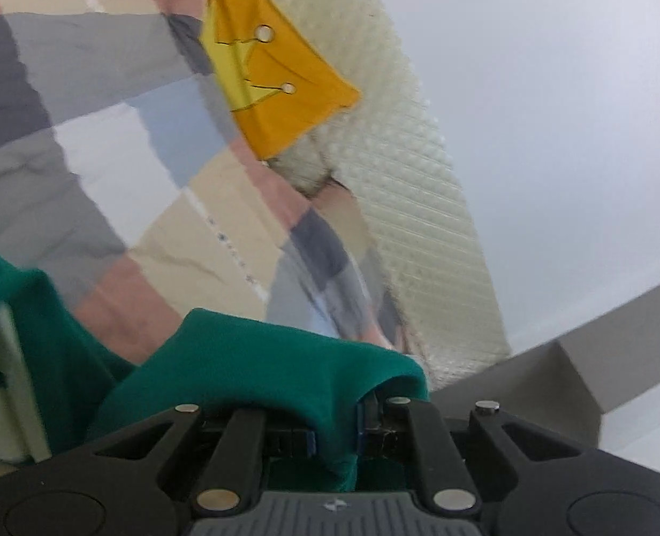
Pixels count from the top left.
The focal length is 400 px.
Q: Depth to the spot at pixel [548, 418], please. Give it in meters.
A: 1.62m.
Q: How far would I have to move to get from the spot at pixel [512, 337] to the spot at pixel [543, 50] in a straight line (meters)?
A: 1.17m.
Q: What distance is the spot at pixel [512, 337] from the camera at (meters)?
A: 1.60m.
Q: Who's closer to the camera, the spot at pixel [385, 240] or the spot at pixel [498, 374]?
A: The spot at pixel [385, 240].
Q: Need depth of the spot at pixel [257, 223] from the camera. Give it in meters.
A: 0.78m.
Q: Not the pixel distance, the real one: how far is the spot at pixel [257, 223] from the spot at pixel [498, 374] (meters)?
A: 1.32m.
Q: Which is the more faraway one, the spot at pixel [136, 108] or the spot at pixel [543, 50]?
A: The spot at pixel [543, 50].
